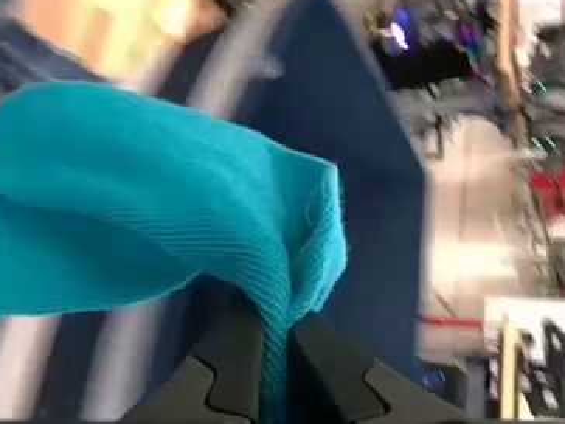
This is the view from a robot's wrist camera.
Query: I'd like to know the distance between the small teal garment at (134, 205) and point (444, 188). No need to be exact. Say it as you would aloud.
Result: twelve feet
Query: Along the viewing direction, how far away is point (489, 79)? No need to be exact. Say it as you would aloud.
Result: nine feet
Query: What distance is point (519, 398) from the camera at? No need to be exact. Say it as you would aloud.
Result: seven feet
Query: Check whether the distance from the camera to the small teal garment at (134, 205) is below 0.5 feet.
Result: yep
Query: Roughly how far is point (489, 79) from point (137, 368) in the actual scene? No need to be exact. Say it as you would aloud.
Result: ten feet
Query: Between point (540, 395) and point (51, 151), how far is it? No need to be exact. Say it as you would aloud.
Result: nine feet
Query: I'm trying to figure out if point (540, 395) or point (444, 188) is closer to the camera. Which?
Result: point (540, 395)
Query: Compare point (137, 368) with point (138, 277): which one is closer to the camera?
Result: point (138, 277)
